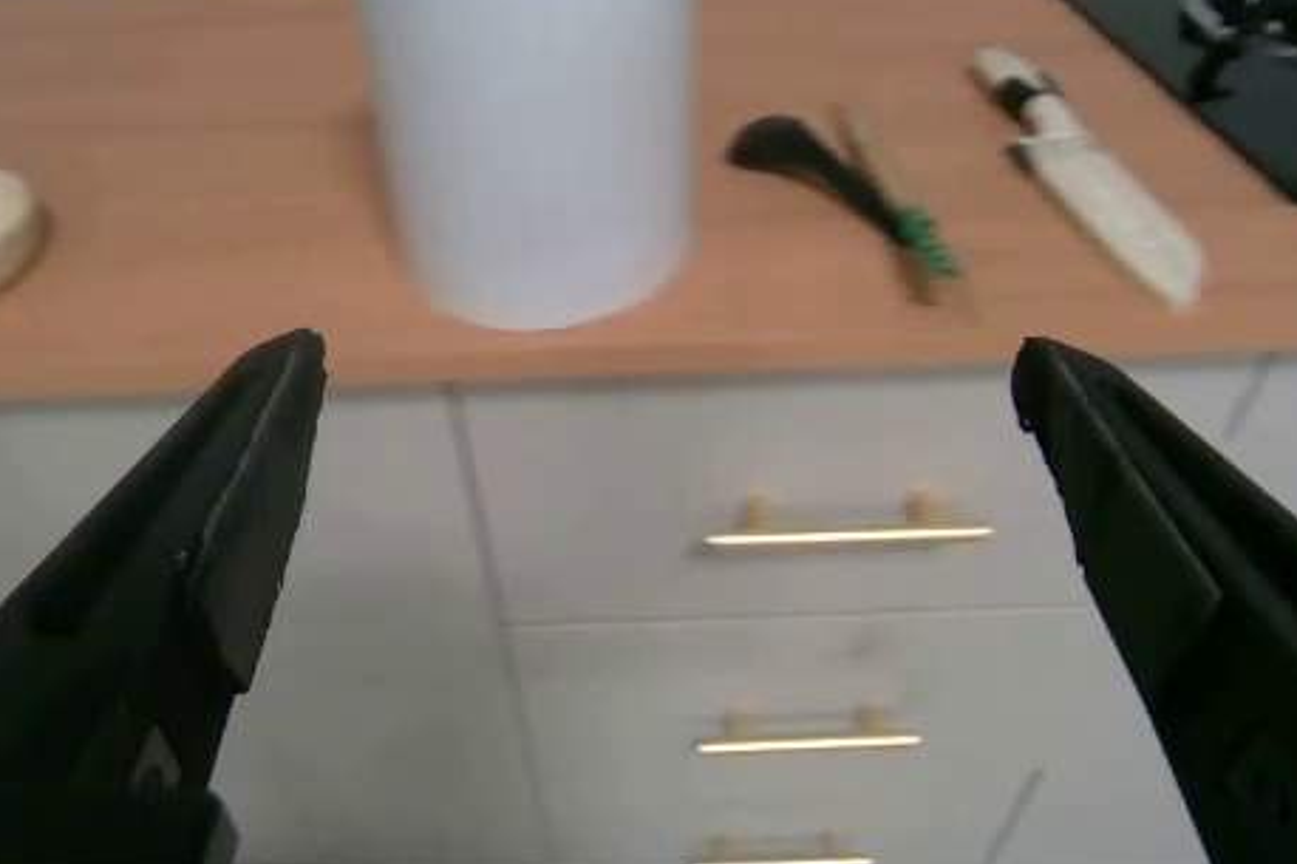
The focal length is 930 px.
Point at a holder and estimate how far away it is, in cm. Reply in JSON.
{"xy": [516, 89], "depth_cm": 33.8}
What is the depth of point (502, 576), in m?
0.532
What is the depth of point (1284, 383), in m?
0.445
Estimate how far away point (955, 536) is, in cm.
48.7
